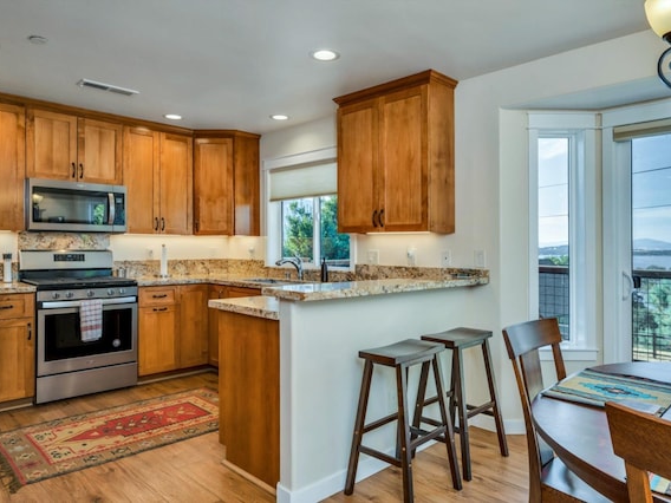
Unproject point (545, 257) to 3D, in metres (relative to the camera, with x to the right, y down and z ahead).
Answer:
(1.48, 0.05, 3.32)

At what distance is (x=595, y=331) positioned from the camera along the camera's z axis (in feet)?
10.4

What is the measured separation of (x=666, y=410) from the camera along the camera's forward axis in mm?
1384

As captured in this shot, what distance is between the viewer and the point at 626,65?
8.70ft

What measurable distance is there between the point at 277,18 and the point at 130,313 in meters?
2.87

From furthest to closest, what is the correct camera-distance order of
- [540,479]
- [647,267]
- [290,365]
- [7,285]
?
1. [7,285]
2. [647,267]
3. [290,365]
4. [540,479]

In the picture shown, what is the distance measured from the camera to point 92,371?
3907 mm

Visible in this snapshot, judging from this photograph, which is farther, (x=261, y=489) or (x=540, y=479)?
(x=261, y=489)

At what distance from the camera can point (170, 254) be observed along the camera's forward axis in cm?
510

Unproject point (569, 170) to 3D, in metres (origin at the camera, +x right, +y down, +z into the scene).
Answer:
(1.64, -0.57, 3.28)

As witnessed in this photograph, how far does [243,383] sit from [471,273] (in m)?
1.73

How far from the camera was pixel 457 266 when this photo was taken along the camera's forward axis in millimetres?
3386

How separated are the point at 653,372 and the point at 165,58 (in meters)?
3.09

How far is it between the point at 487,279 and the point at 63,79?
11.0 feet

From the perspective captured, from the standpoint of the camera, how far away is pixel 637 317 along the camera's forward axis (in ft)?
10.2

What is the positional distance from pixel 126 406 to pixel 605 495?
11.4 feet

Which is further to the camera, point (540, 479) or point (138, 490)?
point (138, 490)

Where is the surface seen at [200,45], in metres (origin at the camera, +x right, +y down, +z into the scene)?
(-0.81, -1.23, 2.78)

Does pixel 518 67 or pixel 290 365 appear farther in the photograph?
pixel 518 67

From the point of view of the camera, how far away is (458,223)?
11.1 ft

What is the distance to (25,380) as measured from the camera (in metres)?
3.58

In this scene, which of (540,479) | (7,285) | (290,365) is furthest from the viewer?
(7,285)

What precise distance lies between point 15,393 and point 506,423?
3.59 m
